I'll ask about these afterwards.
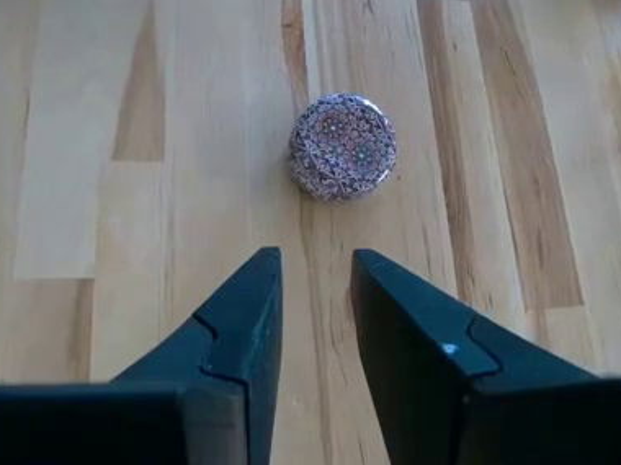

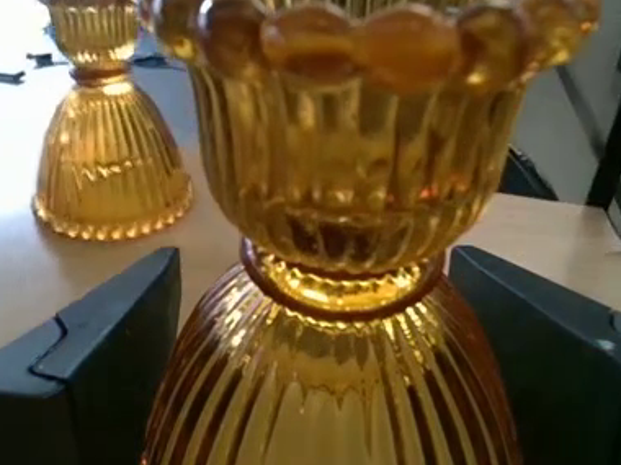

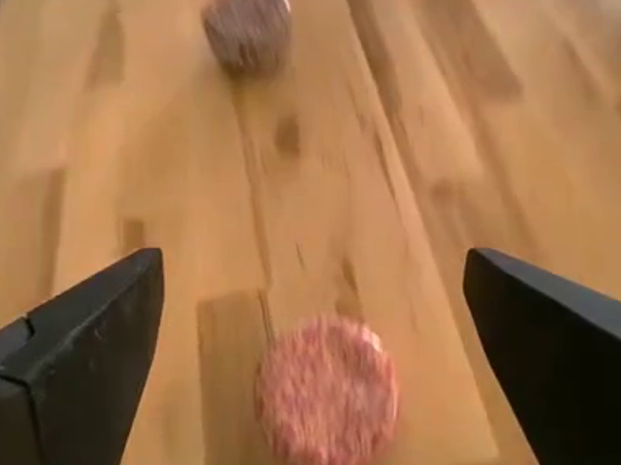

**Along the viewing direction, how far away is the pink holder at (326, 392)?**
The distance from the camera to the pink holder at (326, 392) comes out to 0.220 m.

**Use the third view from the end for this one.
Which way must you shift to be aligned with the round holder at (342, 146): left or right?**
Aligning the TCP with the round holder at (342, 146) requires a shift to the right.

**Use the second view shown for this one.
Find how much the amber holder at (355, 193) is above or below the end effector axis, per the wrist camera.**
To bring the jaws onto the amber holder at (355, 193) vertically in the wrist view, the gripper should travel 0.032 m up.

